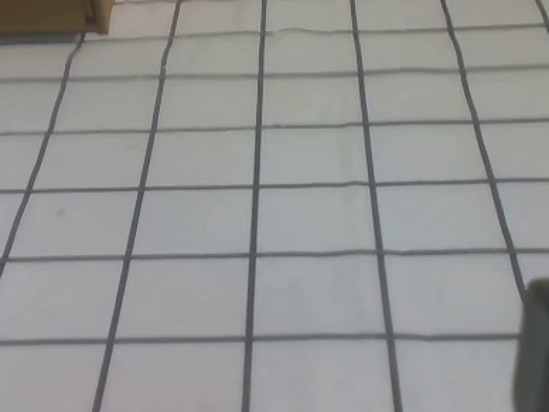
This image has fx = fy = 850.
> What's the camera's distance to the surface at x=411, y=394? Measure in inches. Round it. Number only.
11
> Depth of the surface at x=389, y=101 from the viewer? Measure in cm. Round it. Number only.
40
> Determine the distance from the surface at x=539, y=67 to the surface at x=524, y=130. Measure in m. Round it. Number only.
0.05
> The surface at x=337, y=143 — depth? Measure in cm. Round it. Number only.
37
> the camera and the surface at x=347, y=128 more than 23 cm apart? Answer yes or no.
yes
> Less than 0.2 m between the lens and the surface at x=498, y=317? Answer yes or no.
no
